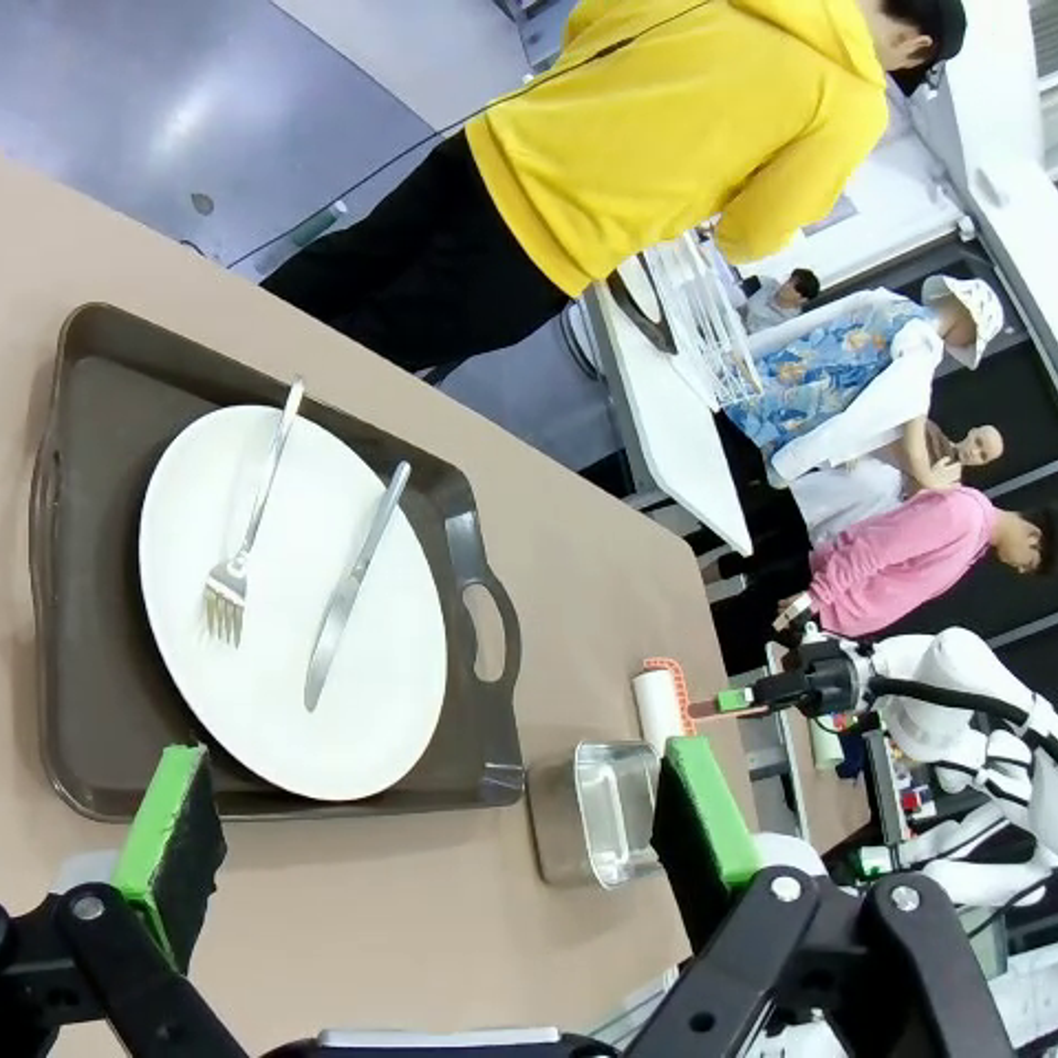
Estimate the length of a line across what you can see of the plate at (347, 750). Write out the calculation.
True size ≈ 25.1 cm
Edges: (200, 420), (384, 787)
Size in the image = sqrt((384 - 200)^2 + (787 - 420)^2) = 411 px
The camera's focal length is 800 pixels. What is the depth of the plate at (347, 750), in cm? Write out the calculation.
Depth = focal length * true size / size in the image = 800 * 25.1 / 411 = 48.9 cm
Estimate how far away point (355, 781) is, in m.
0.465
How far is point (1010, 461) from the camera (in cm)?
397.5
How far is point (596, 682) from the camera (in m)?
0.818
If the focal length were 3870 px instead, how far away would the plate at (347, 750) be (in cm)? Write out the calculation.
Depth = focal length * true size / size in the image = 3870 * 25.1 / 411 = 236.3 cm
